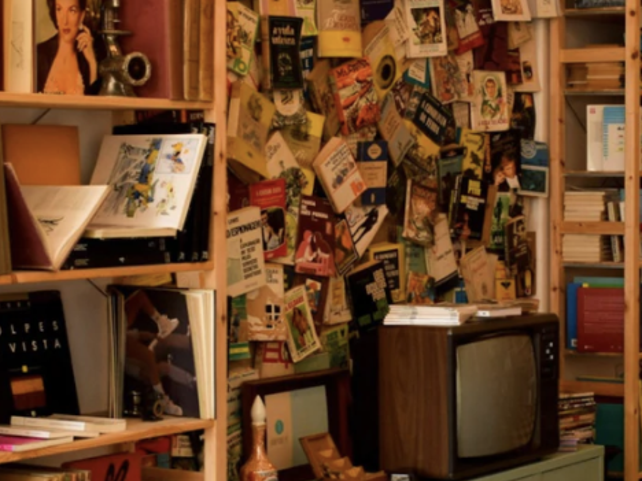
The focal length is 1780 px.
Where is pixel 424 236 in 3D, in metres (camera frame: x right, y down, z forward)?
(0.32, -0.01, 5.42)

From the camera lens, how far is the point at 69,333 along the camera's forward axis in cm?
431

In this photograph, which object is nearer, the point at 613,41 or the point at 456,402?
the point at 456,402

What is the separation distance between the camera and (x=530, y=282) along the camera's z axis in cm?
592

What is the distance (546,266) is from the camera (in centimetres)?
597

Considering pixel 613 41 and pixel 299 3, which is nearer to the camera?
pixel 299 3

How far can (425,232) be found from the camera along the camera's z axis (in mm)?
5424

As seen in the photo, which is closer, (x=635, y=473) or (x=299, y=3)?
(x=299, y=3)

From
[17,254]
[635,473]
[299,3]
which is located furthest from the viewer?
[635,473]

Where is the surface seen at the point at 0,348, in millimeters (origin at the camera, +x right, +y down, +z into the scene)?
(-703, 241, 4002)

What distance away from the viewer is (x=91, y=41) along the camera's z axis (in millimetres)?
4042

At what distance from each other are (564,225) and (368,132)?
1.05m

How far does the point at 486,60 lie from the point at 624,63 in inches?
18.2

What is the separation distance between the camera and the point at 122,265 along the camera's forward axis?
400 centimetres

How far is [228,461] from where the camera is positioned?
186 inches

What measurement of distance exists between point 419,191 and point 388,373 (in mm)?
655

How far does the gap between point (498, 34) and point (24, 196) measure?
2338mm

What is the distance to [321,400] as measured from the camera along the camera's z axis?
5.09 metres

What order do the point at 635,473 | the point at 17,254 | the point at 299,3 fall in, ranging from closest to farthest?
the point at 17,254 < the point at 299,3 < the point at 635,473

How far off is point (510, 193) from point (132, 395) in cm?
192

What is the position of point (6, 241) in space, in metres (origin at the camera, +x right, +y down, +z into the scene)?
(-0.63, 0.00, 3.67)

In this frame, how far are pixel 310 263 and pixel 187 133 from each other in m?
0.90

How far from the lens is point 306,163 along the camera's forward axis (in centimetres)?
494
